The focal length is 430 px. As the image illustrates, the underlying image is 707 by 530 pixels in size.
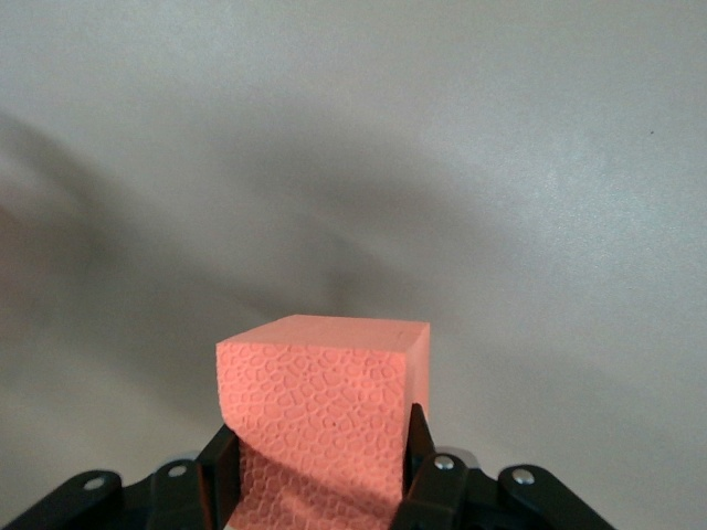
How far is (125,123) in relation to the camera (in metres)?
0.330

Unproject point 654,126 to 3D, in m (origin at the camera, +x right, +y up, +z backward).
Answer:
(0.174, 0.082, -0.247)

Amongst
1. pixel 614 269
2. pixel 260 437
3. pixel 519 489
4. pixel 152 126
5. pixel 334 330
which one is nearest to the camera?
pixel 519 489

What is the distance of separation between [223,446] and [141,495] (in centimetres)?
2.4

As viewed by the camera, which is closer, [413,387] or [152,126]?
[413,387]

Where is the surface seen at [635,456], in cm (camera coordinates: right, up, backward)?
(18.8, -12.8, -28.5)

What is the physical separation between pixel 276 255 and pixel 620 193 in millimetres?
231

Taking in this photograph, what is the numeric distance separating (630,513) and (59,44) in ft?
1.791

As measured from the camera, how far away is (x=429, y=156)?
0.281 m

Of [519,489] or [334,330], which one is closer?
[519,489]

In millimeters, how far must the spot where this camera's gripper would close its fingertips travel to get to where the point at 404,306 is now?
151

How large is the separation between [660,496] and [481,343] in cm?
15.6

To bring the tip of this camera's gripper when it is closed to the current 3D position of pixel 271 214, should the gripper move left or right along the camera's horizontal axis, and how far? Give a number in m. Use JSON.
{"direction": "left", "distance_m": 0.052}

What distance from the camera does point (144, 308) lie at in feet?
1.175

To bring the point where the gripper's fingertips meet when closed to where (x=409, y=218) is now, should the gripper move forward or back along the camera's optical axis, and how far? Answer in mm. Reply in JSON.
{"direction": "forward", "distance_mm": 128}

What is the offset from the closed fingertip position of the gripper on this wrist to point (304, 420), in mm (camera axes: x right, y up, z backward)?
(-4, 16, 41)

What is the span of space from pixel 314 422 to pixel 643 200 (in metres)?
0.243

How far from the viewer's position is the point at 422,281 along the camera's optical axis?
297 millimetres

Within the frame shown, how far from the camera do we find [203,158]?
1.049 feet

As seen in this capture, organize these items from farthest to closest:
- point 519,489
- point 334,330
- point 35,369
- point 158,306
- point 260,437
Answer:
point 35,369 > point 158,306 > point 334,330 > point 260,437 > point 519,489

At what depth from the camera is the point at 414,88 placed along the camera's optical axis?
27.5cm

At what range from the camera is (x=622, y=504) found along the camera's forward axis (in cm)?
29.3

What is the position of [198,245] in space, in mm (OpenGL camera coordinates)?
(-124, 17, -334)

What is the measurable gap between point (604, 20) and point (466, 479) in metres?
0.265

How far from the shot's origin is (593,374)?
0.281m

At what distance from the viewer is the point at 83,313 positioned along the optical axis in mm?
375

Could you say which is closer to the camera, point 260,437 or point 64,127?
point 260,437
